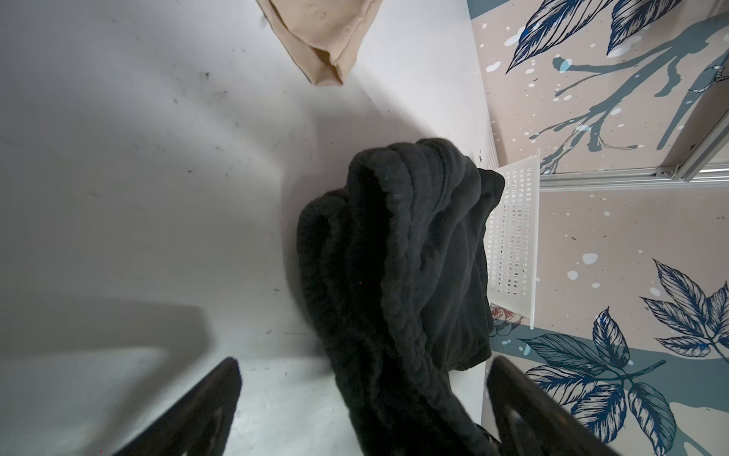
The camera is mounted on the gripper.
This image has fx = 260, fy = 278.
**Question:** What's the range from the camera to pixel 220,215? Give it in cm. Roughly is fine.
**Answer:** Around 10 centimetres.

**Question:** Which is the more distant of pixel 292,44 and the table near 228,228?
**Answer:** Pixel 292,44.

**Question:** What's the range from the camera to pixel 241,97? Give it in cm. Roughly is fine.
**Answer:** Around 11 centimetres.

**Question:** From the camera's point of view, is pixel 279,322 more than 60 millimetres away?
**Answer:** Yep.

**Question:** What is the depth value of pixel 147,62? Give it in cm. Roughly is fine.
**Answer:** Around 8 centimetres.

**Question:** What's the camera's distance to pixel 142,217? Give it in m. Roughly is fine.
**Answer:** Around 0.08 metres.

